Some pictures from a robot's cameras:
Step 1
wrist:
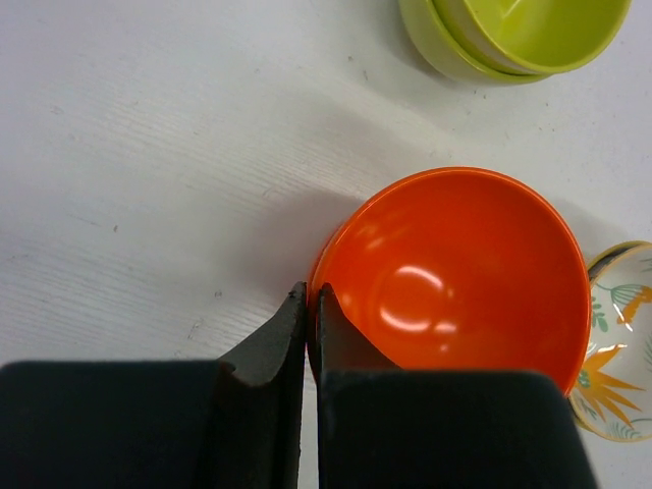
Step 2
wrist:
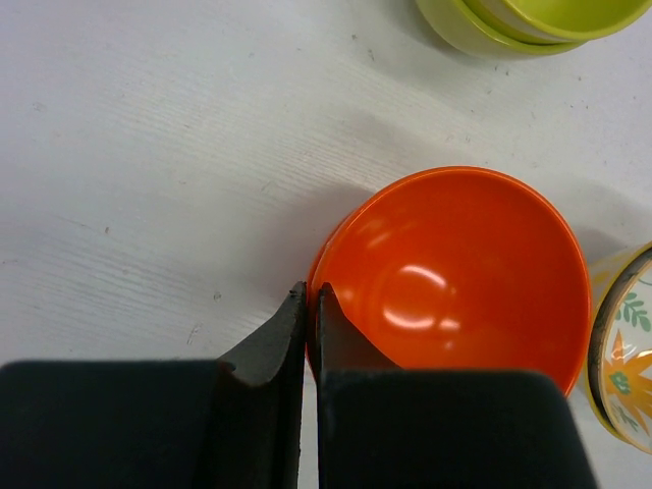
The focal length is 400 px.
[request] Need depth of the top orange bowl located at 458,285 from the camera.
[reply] 0.184m
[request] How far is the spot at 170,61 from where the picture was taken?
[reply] 0.188m
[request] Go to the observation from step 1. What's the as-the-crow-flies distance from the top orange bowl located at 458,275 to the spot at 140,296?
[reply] 0.160m
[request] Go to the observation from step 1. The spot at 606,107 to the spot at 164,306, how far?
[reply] 0.335m
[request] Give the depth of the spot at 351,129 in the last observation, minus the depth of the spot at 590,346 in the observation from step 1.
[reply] -0.065m
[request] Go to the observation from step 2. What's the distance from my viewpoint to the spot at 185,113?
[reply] 0.192m
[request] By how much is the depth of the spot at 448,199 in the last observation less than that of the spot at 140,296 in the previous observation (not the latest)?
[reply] 0.045m
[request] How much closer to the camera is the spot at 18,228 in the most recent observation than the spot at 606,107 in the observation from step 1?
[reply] 0.115m
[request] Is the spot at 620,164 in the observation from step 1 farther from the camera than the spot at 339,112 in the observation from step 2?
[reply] Yes
